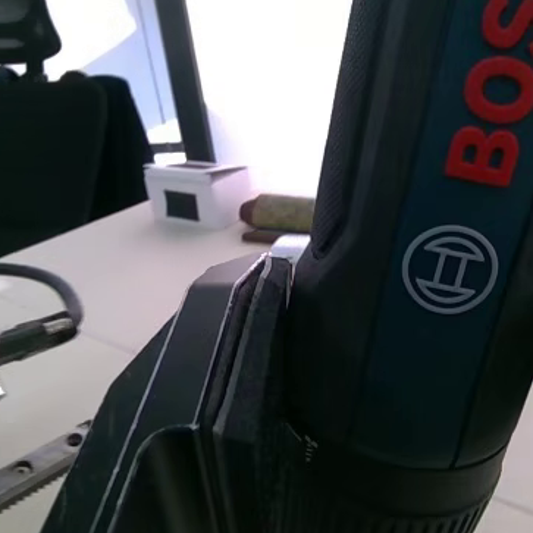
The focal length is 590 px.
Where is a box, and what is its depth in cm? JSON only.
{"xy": [193, 193], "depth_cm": 76.1}
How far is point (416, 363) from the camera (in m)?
0.074
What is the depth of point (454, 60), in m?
0.063
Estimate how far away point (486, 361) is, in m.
0.074
